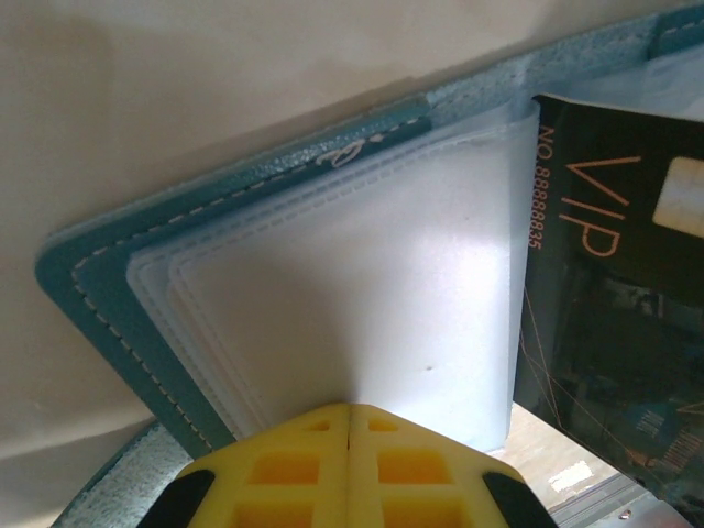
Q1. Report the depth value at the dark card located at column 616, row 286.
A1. around 2.9 inches

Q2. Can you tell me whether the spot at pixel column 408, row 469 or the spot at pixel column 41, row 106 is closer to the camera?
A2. the spot at pixel column 41, row 106

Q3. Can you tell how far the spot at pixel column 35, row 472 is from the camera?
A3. around 3.0 inches

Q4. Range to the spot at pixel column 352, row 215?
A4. around 2.7 inches

